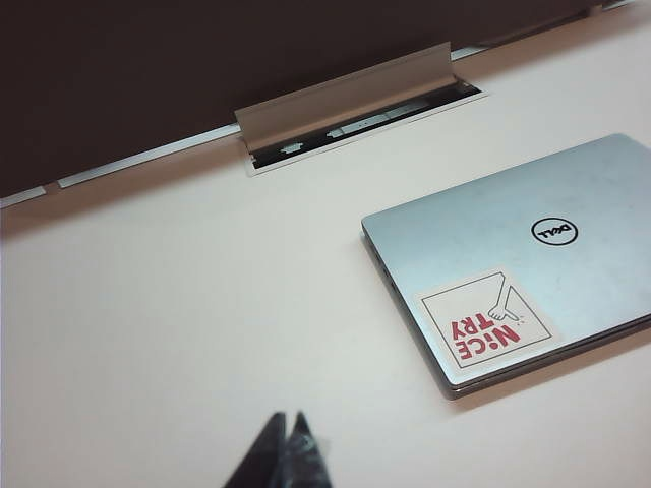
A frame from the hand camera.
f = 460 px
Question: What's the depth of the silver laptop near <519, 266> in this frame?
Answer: About 16 in

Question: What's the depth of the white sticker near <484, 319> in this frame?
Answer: About 15 in

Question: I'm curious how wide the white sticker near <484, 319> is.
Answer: About 3 in

